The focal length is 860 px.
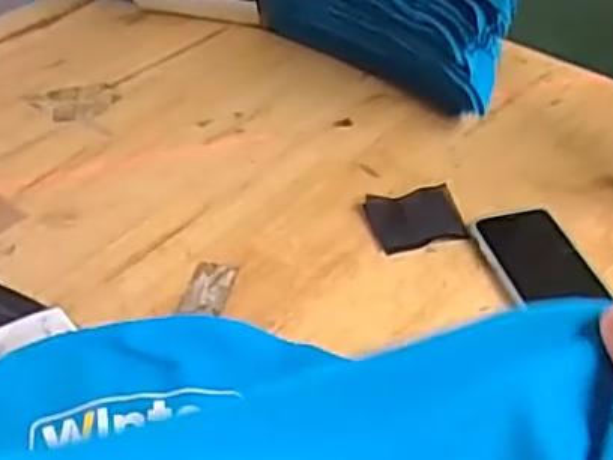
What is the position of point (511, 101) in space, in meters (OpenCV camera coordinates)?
(0.208, -0.130, 0.878)

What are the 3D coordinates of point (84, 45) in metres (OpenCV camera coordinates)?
(-0.243, -0.202, 0.932)

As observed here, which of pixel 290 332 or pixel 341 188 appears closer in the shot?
pixel 290 332

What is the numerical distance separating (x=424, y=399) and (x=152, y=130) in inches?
18.59

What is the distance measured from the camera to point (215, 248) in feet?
2.283

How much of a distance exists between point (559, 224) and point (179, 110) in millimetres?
376

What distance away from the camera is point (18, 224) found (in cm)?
71.4

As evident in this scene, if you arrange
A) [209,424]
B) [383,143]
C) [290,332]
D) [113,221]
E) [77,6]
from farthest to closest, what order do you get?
[77,6], [383,143], [113,221], [290,332], [209,424]

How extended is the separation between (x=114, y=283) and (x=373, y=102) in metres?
0.340

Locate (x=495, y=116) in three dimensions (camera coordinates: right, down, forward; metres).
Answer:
(0.187, -0.113, 0.859)

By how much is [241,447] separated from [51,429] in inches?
4.31

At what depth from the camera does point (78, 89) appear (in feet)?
2.861

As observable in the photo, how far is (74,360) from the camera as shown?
1.702 ft

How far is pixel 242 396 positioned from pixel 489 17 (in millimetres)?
442

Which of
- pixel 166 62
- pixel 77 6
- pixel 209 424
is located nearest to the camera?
pixel 209 424

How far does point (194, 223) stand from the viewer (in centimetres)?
71.8

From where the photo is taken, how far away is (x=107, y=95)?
86.7cm

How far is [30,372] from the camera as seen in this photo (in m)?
0.514

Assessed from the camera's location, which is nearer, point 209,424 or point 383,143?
point 209,424

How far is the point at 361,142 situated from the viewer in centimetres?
81.6

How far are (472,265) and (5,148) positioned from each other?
44.4 centimetres

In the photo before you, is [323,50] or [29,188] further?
[323,50]

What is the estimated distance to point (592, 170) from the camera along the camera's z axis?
79.0cm
